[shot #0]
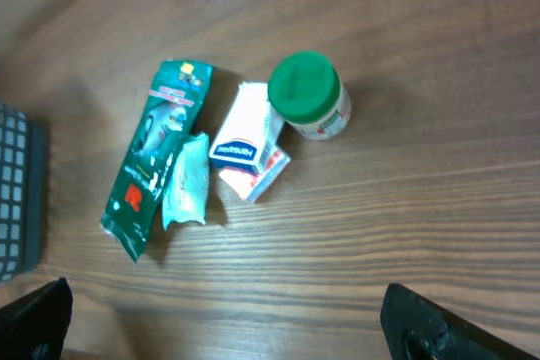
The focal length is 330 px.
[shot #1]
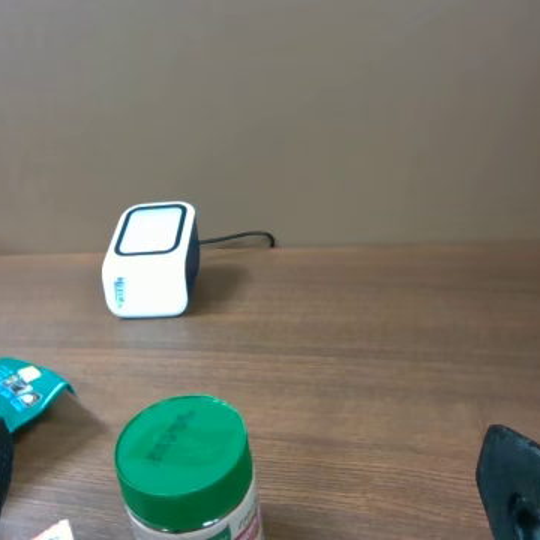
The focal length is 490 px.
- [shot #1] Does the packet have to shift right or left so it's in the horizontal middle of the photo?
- Right
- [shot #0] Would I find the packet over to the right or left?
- Left
